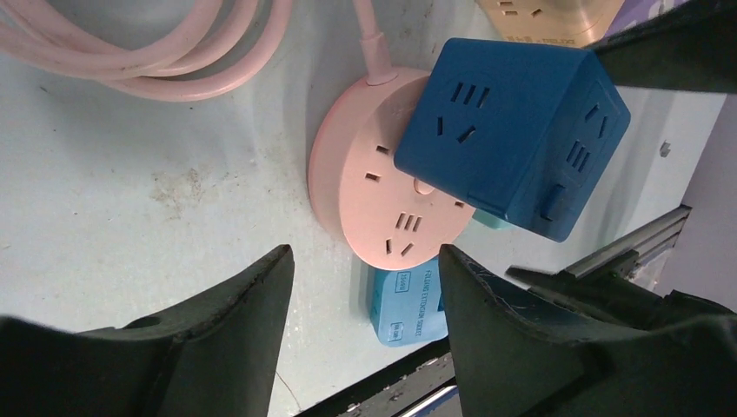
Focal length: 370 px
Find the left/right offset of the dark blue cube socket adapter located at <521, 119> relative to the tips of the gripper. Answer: right: 2.0 inches
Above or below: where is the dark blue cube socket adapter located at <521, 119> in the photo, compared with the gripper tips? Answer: above
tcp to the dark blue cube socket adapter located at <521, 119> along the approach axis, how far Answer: roughly 0.8 inches
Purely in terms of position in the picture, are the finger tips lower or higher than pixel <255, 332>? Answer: higher
